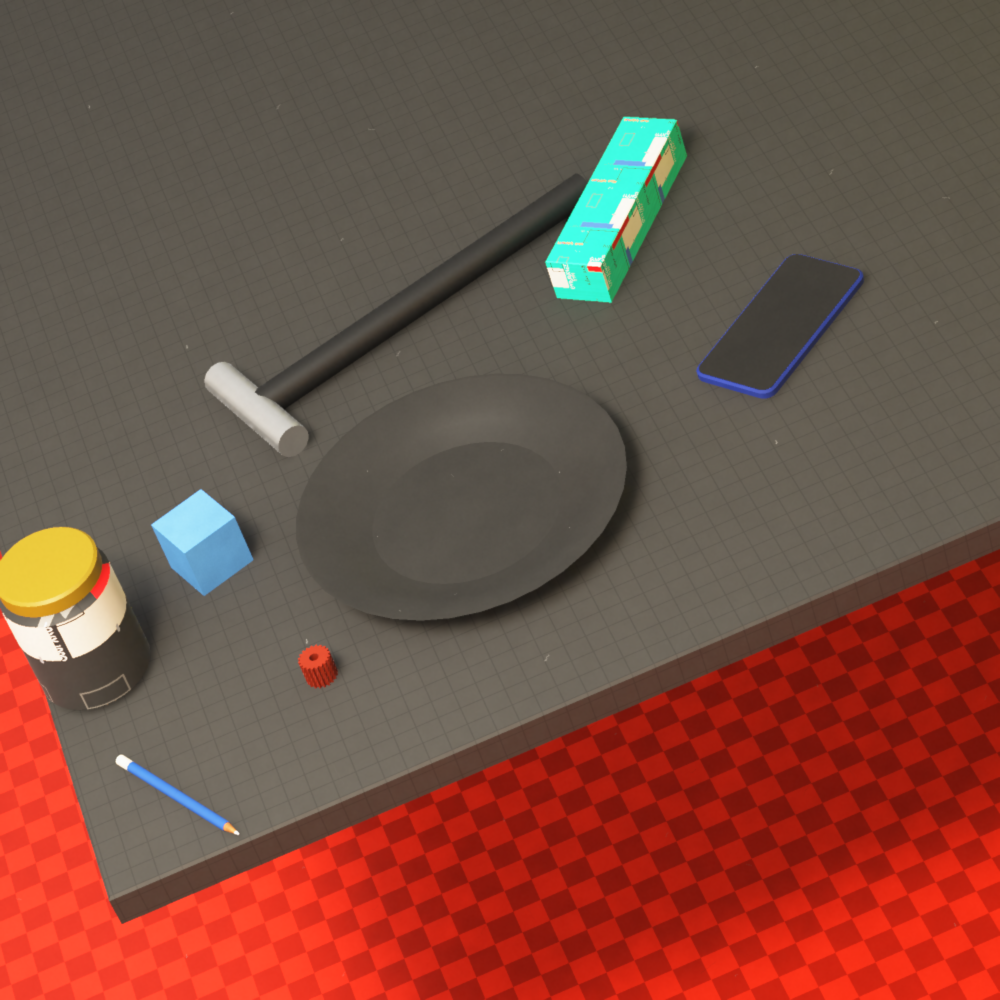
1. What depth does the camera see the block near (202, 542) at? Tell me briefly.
2.39 m, roughly.
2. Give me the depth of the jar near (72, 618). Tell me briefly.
Approximately 2.30 m.
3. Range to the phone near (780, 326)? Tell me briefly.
The camera is 2.45 m from the phone near (780, 326).
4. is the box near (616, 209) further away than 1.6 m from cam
yes
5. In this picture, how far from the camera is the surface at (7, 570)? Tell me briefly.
The surface at (7, 570) sits about 2.32 m away.
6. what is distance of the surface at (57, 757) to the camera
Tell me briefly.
3.35 m or so.
